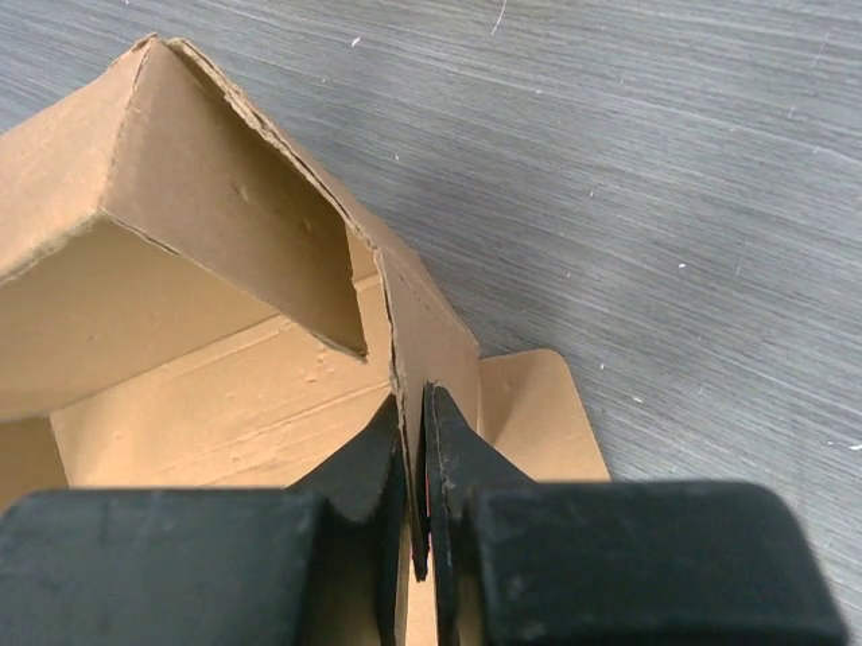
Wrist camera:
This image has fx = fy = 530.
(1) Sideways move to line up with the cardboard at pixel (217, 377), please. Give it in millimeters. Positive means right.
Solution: -117
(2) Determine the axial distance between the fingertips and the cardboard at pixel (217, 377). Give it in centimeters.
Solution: 9.2
